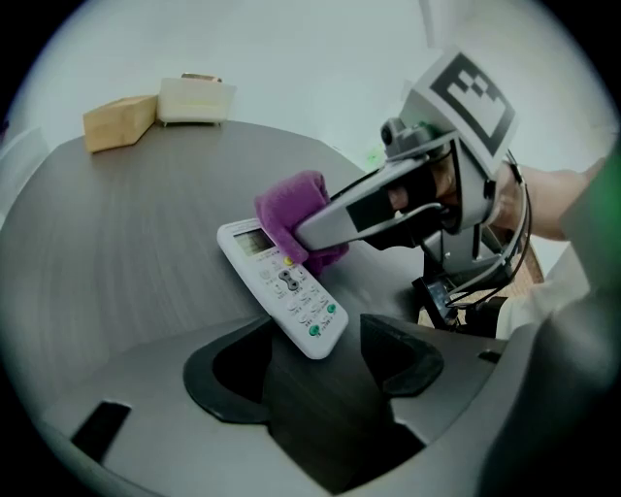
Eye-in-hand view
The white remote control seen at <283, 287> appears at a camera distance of 10.6 cm.
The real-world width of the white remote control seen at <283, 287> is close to 4.4 cm.
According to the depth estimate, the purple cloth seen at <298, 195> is 10.9 cm from the camera.
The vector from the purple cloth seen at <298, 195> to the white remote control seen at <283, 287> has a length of 7.1 cm.
